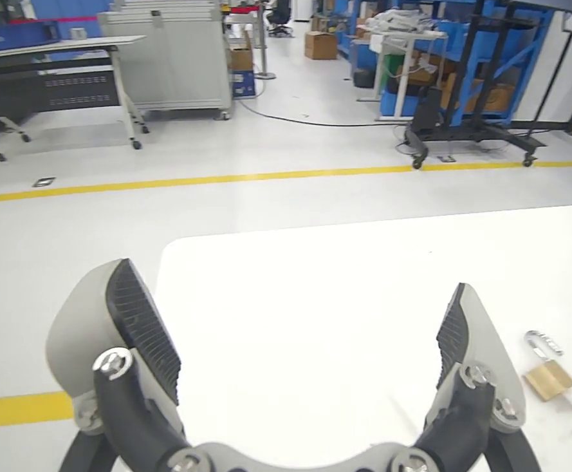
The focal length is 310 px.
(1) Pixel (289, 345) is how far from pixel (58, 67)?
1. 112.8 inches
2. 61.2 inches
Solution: 1
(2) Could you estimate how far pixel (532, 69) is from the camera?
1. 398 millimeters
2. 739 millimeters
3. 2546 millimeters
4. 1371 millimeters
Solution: 3
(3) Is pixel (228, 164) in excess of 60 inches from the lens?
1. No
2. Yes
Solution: 2
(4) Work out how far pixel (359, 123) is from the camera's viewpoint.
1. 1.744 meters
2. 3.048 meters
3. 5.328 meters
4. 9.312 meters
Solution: 2
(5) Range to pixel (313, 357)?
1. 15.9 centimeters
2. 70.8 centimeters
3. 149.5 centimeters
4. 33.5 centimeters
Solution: 4
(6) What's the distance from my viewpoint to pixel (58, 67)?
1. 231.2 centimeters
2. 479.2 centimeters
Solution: 1
